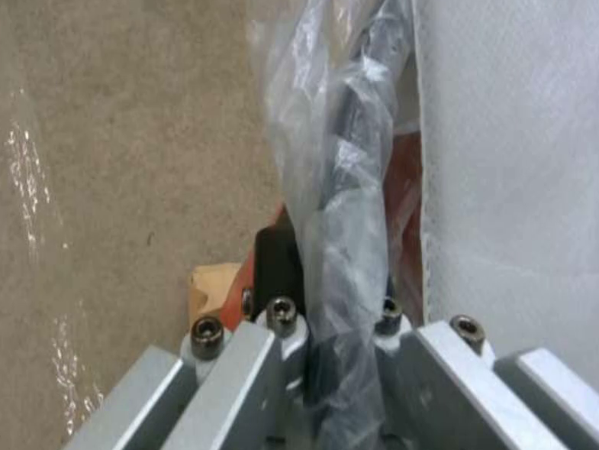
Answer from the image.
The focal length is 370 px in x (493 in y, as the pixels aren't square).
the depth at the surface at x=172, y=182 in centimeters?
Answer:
48.6
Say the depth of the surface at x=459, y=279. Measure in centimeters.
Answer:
10.5
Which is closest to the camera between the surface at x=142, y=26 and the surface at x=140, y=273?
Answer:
surface at x=140, y=273
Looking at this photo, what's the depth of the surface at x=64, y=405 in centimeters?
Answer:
37.1
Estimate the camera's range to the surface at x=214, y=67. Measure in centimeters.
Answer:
56.1
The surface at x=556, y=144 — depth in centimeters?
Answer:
10.7
